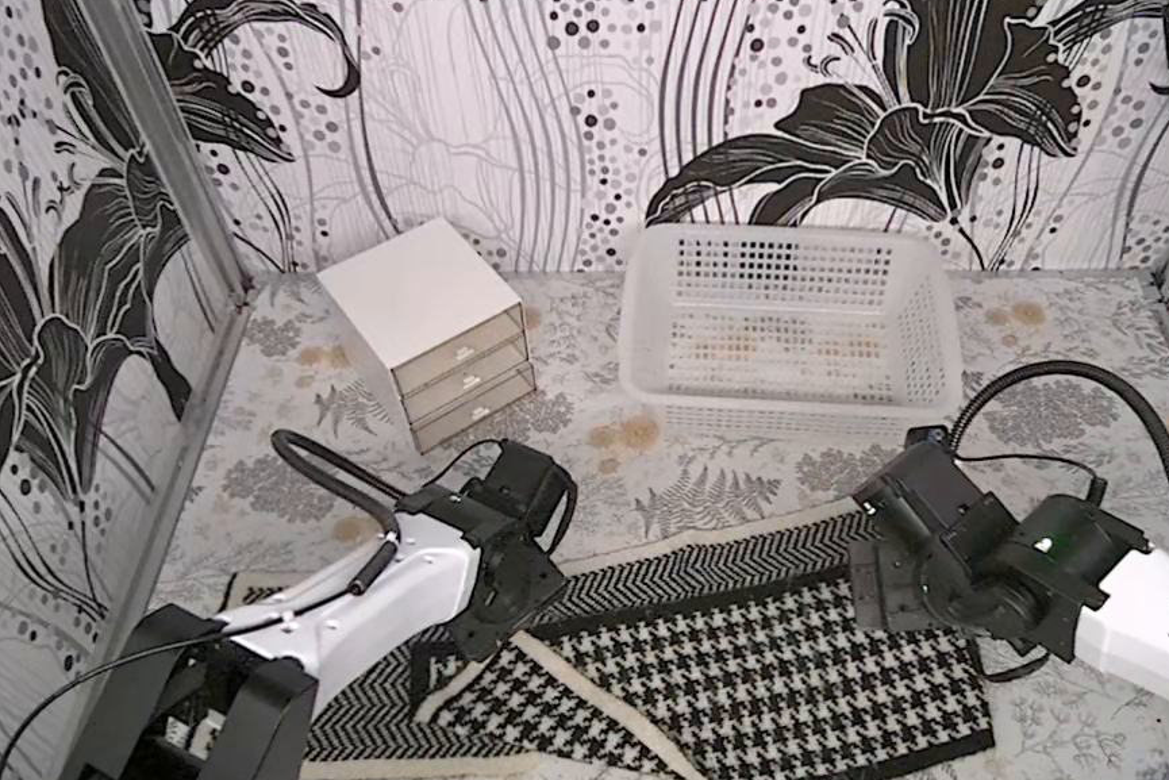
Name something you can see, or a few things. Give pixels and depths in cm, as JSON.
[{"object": "small white drawer cabinet", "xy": [449, 342], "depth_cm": 99.8}, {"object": "white plastic perforated basket", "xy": [733, 331], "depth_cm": 116.8}]
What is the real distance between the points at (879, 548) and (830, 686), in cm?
21.6
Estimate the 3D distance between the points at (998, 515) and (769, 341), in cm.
56.7
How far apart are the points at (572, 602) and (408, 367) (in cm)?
28.0
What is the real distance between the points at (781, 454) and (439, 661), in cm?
41.1
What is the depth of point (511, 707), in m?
0.86
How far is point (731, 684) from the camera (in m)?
0.88
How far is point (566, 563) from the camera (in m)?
0.98
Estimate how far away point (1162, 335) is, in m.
1.19
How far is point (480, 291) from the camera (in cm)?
102.4
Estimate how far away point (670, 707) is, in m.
0.87
